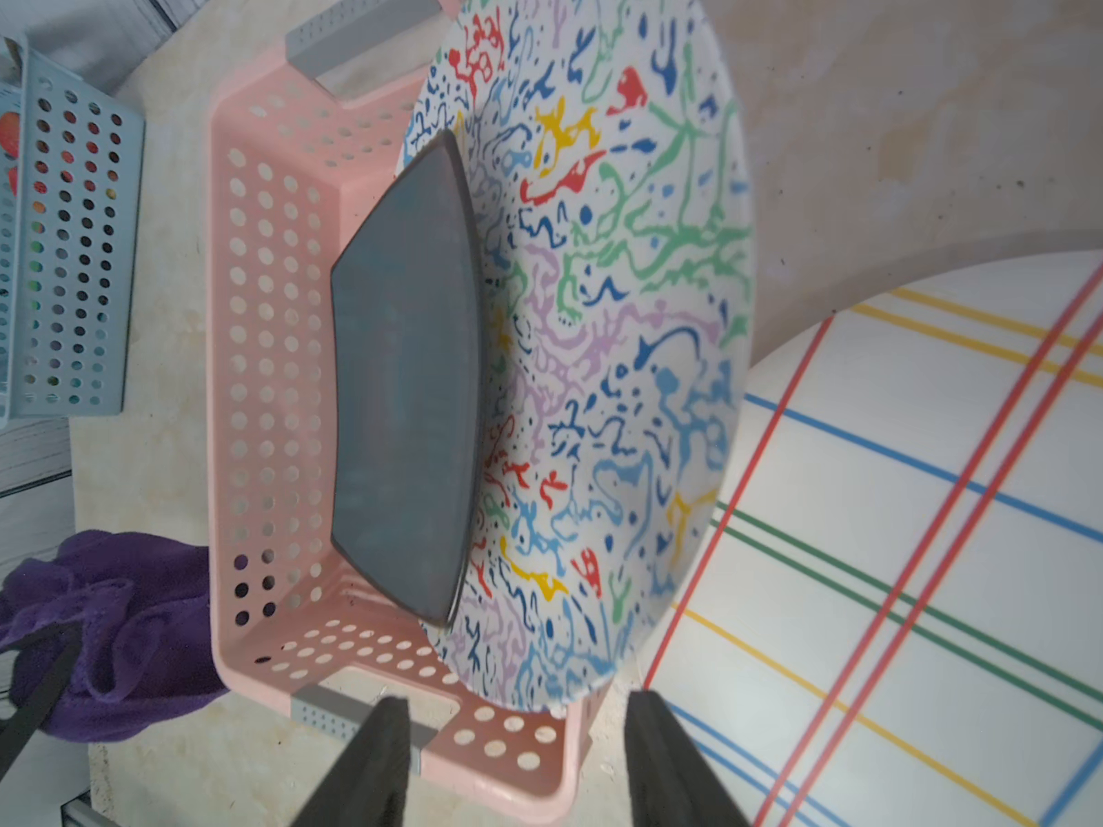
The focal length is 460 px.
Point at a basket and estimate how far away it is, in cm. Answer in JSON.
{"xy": [36, 262], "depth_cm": 37.1}
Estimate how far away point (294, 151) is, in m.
0.26
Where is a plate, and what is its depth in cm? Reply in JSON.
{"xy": [582, 98], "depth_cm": 12.1}
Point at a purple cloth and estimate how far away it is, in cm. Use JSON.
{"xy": [123, 584], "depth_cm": 23.4}
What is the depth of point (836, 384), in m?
0.18
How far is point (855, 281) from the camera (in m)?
0.18
